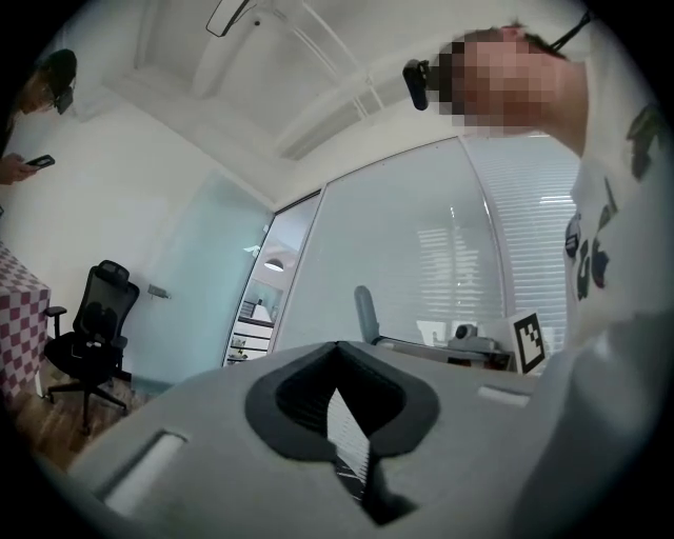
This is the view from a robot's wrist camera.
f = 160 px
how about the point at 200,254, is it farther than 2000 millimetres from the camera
no

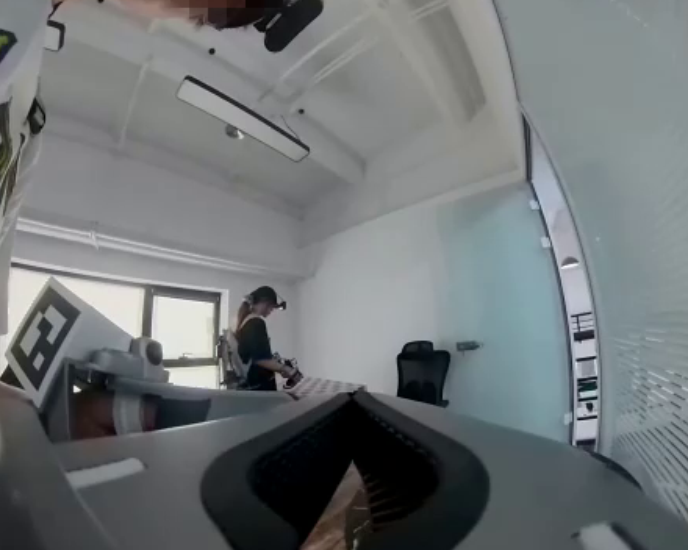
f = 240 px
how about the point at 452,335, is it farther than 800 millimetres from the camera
yes

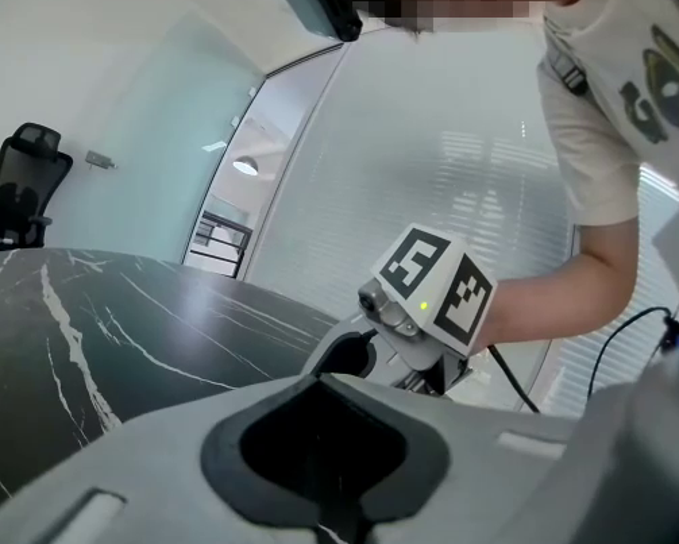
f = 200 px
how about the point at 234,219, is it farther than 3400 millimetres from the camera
no

